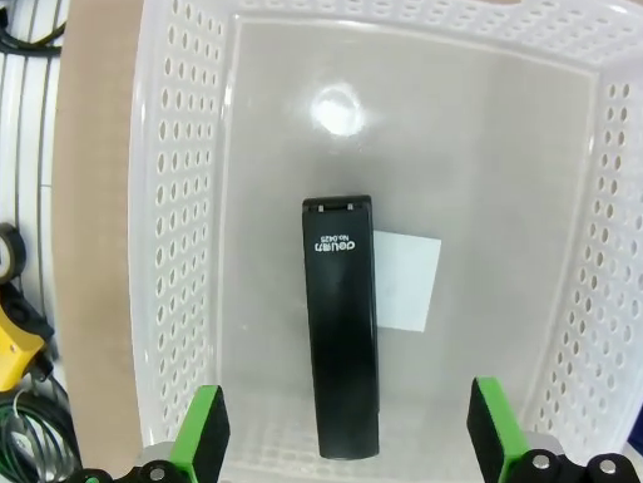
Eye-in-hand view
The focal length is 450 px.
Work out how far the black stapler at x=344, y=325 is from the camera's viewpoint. Its depth is about 18.8 cm.
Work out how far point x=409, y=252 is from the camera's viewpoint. Its depth is about 22.3 cm.
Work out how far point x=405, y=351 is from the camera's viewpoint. Its depth is about 23.6 cm.
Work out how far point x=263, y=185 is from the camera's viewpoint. Its depth is about 22.1 cm.
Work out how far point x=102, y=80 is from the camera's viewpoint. Its depth is about 21.4 cm.
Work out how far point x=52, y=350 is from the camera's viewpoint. Its depth is about 40.8 cm.
